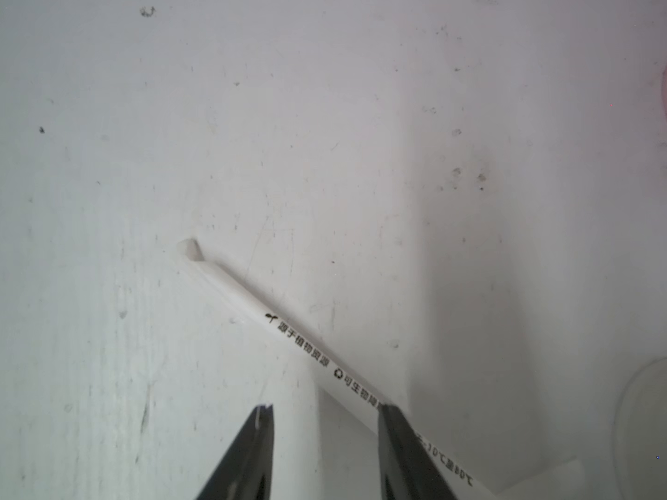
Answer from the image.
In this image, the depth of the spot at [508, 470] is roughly 15.3 cm.
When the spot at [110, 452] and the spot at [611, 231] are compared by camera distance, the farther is the spot at [611, 231].
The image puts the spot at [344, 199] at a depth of 15.8 cm.
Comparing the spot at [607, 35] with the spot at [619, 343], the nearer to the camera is the spot at [619, 343].
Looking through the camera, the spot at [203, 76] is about 15.5 cm away.
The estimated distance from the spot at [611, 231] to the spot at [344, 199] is 15.4 cm.
